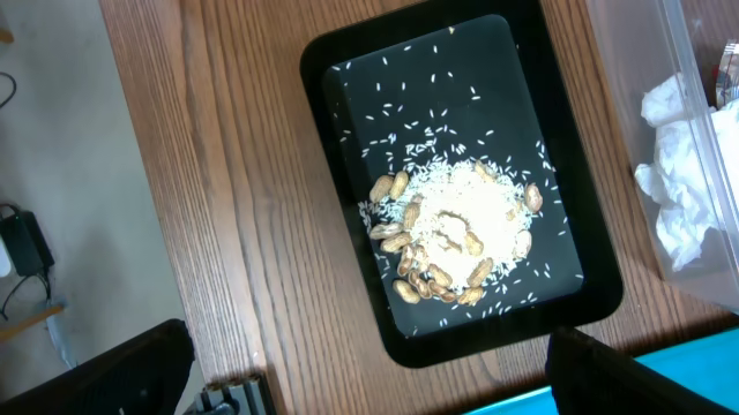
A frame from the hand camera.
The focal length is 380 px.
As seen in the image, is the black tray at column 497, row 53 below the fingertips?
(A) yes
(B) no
B
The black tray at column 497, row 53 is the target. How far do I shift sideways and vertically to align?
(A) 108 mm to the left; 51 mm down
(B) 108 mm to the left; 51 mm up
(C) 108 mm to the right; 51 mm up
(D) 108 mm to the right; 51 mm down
C
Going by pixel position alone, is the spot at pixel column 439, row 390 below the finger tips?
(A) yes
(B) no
A
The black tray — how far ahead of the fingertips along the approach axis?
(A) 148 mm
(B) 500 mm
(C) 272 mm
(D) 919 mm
C
